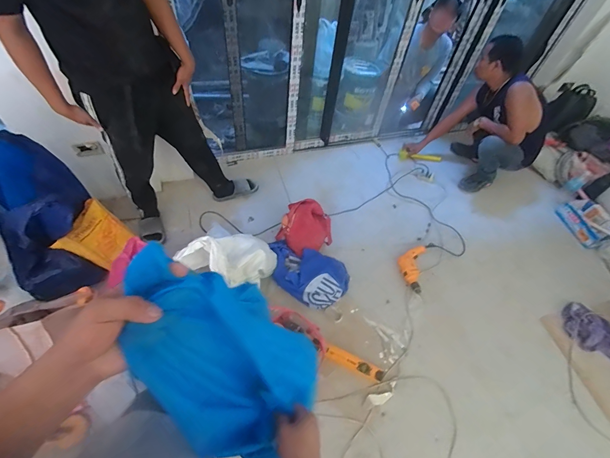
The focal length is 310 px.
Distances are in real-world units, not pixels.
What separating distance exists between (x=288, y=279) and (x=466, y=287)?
90.3 centimetres

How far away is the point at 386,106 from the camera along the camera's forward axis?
2.226 m

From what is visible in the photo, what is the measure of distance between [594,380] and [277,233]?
5.243 ft

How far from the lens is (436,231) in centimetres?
179.9

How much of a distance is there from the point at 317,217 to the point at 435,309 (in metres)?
0.734

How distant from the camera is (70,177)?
1.272 m

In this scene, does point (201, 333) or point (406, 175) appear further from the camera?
point (406, 175)

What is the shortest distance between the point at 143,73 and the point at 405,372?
1.556 meters

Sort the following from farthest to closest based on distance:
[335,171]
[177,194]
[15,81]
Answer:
[335,171]
[177,194]
[15,81]

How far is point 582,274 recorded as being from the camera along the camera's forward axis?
5.609ft

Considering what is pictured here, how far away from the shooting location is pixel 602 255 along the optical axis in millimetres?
1708

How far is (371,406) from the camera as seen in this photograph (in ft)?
4.029

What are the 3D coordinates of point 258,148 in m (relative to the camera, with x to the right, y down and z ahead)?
(-0.313, -0.538, 2.068)

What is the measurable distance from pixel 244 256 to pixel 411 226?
1032 mm

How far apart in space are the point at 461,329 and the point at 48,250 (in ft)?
6.032

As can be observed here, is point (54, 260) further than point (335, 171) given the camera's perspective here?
No

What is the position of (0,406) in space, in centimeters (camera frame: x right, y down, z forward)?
(-28.6, 16.7, 29.0)

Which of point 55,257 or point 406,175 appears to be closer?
point 55,257

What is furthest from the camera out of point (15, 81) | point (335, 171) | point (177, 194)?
point (335, 171)

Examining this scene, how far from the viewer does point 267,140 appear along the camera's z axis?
6.787 ft

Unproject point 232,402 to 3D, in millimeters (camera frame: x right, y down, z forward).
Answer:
(-110, 265, 471)

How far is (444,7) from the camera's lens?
1928 millimetres

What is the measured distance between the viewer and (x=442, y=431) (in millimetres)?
1193
